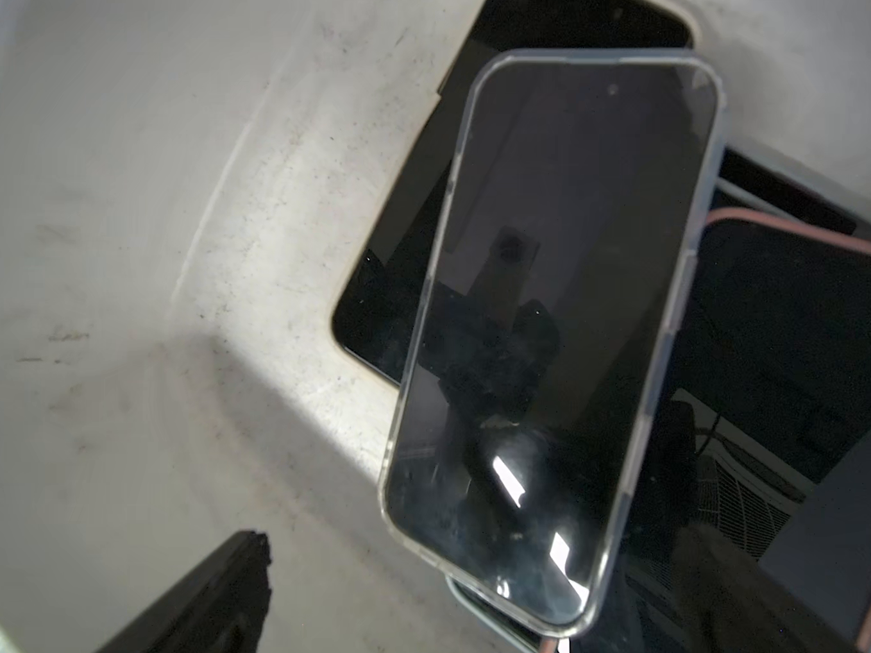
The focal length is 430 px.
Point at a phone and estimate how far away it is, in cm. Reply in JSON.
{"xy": [589, 149], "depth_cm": 13.8}
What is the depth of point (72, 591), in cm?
11.7
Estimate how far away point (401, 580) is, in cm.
17.0
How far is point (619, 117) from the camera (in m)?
0.135
